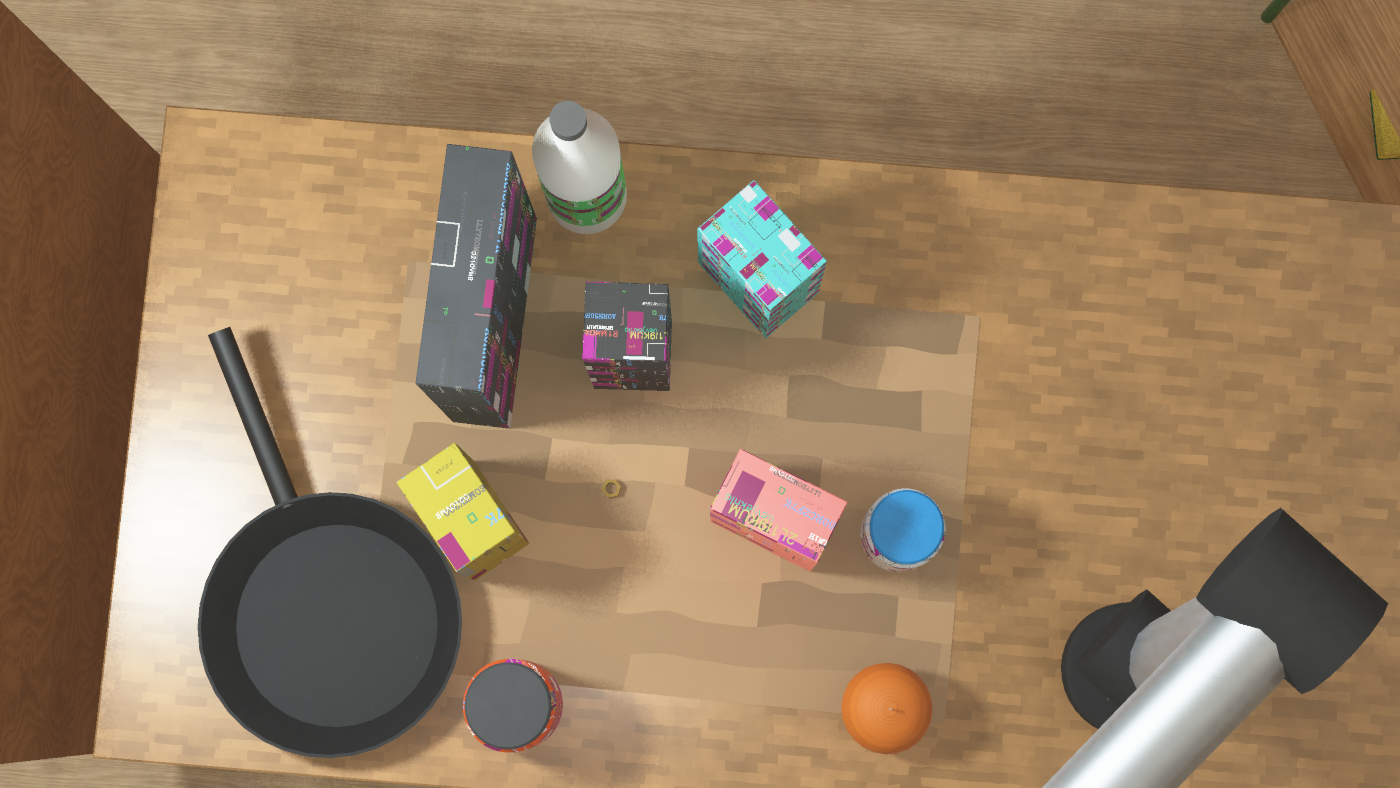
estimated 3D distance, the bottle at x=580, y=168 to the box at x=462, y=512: 0.31 meters
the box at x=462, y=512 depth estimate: 2.02 meters
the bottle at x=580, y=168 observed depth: 2.00 meters
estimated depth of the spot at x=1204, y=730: 1.72 meters
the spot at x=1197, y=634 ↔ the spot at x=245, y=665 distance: 0.90 meters
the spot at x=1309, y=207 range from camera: 2.22 meters
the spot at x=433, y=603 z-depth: 2.17 meters
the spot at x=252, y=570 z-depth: 2.17 meters
